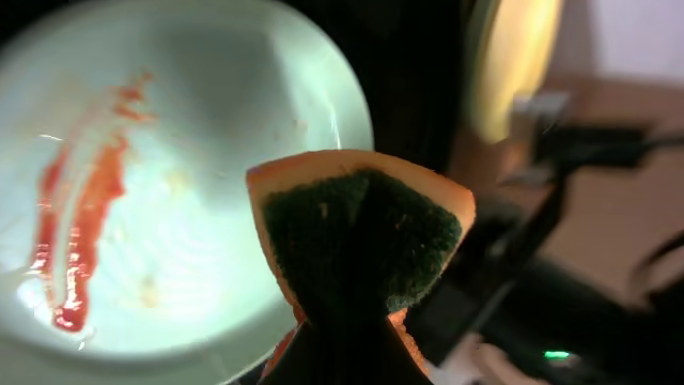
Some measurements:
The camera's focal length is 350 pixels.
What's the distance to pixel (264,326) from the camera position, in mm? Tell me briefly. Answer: Along the camera's viewing axis, pixel (264,326) is 223 millimeters out.
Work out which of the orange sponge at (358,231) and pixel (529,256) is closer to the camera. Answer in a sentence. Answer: Measured from the camera, the closer of the orange sponge at (358,231) and pixel (529,256) is the orange sponge at (358,231).
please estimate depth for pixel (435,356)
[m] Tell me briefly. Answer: From the lens, pixel (435,356) is about 0.168 meters away.
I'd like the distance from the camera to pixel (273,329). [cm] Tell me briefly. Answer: The distance between the lens and pixel (273,329) is 22.9 centimeters.
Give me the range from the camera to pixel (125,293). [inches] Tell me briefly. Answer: The distance between the lens and pixel (125,293) is 5.9 inches.
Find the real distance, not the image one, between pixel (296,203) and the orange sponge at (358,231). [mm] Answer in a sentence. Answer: Measured in 3D, the distance from pixel (296,203) to the orange sponge at (358,231) is 16 millimeters.
